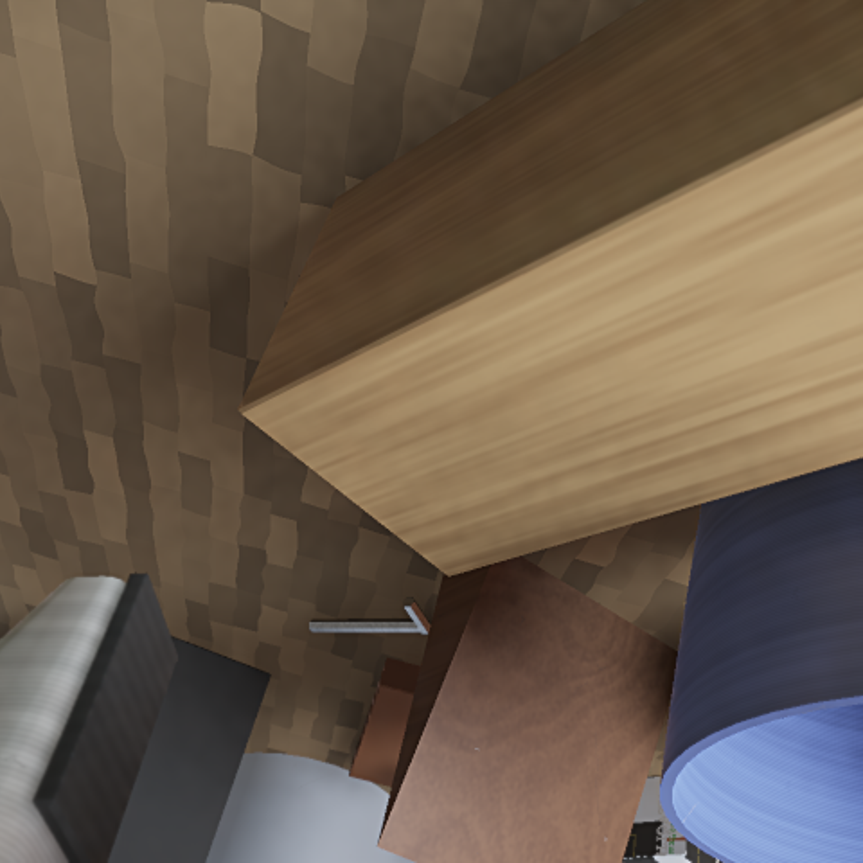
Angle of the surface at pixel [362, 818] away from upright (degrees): 0
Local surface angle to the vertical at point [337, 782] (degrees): 0
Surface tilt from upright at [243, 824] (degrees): 0
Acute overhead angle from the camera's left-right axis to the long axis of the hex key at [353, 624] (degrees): 20
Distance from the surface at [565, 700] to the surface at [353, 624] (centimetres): 7.7
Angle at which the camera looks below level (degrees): 38
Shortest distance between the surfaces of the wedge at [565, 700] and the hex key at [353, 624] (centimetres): 1.8
